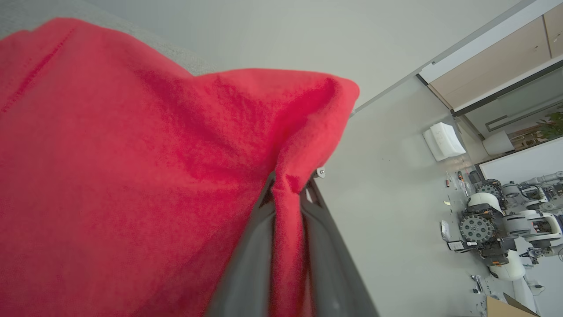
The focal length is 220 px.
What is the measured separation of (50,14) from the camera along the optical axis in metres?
0.180
